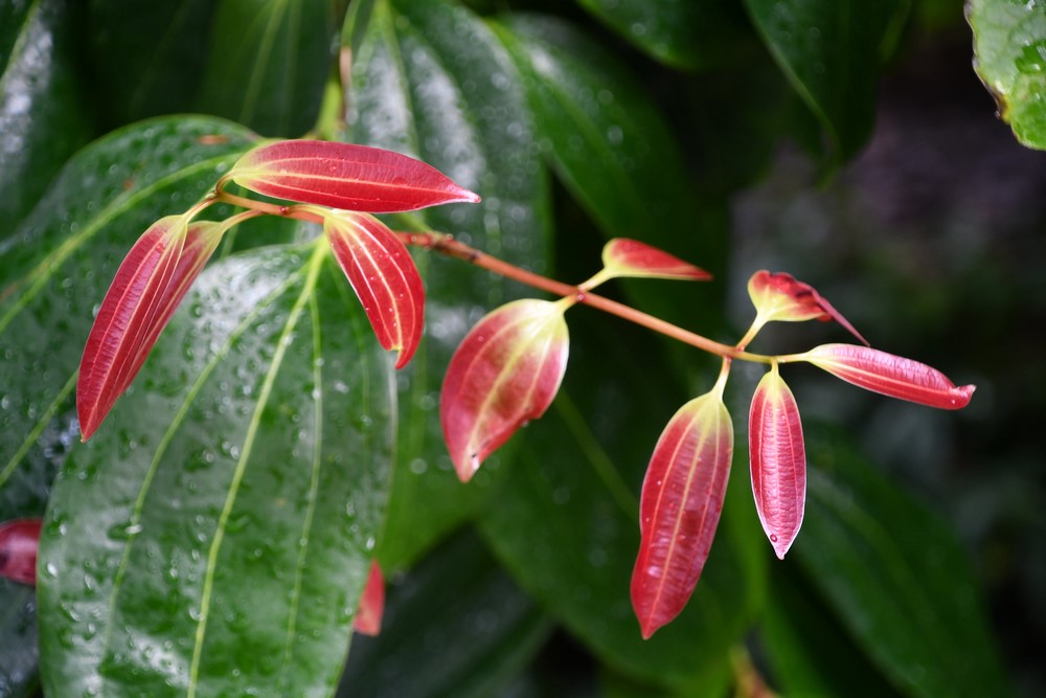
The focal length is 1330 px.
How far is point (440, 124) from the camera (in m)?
0.423
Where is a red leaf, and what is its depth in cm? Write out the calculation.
Location: (344, 176)
Edges: (235, 165), (478, 197)
Size in the image = sqrt((478 - 235)**2 + (197 - 165)**2) = 245 px
Physical size ~ 5.2 cm
Distance from the camera = focal length * physical size / size in the image = 1330 * 5.2 / 245 = 28.2 cm
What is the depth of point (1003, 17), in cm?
30.3
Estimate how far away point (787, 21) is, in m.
0.376
